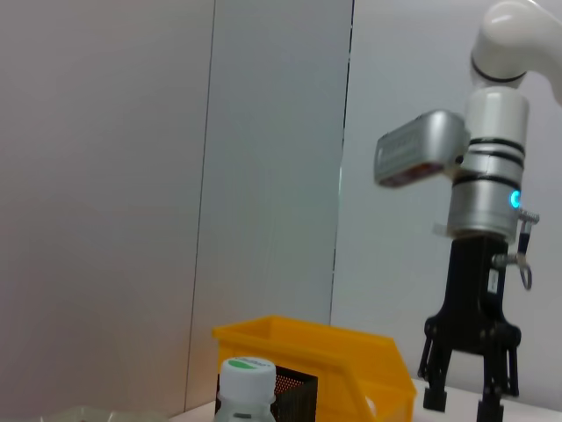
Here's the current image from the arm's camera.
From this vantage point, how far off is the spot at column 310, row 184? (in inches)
Roughly 37.3 in.
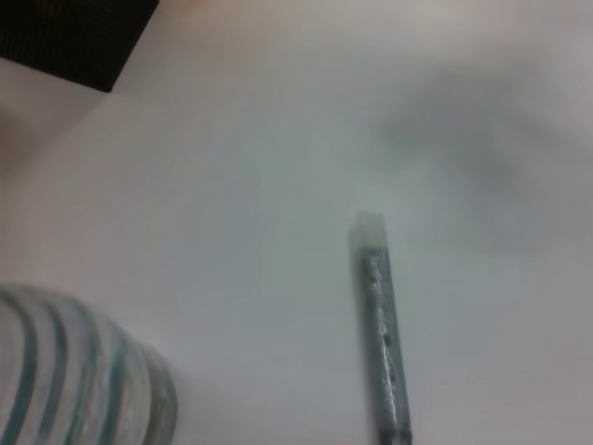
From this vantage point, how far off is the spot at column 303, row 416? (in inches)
Roughly 9.8 in.
